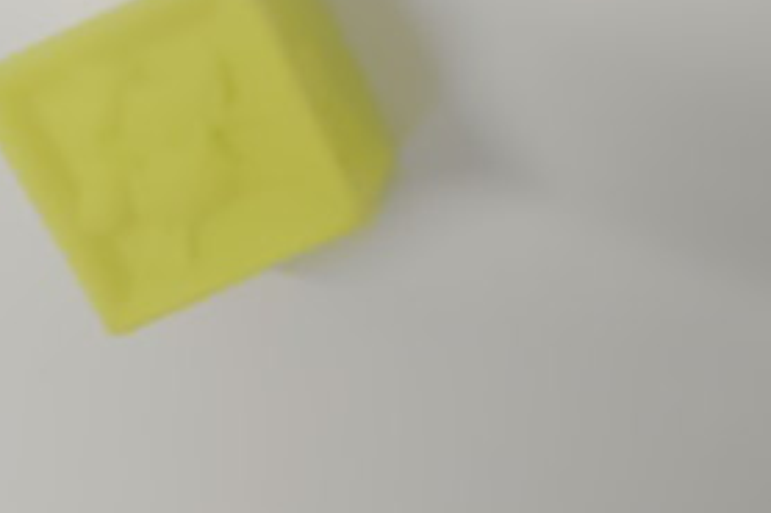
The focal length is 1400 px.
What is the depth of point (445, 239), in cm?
31.3
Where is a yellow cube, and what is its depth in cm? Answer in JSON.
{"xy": [189, 137], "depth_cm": 25.5}
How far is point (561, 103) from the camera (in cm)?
30.4
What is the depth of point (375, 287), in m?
0.32
